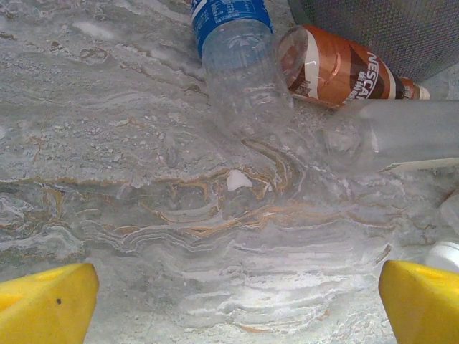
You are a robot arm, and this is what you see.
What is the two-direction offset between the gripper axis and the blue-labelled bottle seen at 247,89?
0.7 cm to the right, 3.9 cm up

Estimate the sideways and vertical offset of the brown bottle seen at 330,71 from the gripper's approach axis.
7.5 cm to the right, 4.8 cm up

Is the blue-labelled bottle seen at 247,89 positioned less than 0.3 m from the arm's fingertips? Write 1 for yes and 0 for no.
1

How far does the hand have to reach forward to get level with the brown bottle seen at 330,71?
17.0 cm

